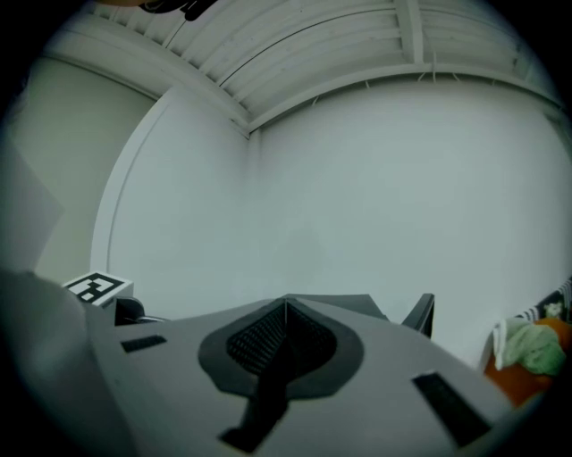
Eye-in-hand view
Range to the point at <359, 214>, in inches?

29.9 in

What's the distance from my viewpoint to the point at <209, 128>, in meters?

0.969 m

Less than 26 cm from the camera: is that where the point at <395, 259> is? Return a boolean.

false

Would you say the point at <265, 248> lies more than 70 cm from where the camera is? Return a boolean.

true

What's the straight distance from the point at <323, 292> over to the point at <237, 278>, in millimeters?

696 mm

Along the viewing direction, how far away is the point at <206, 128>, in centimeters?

94.7 cm

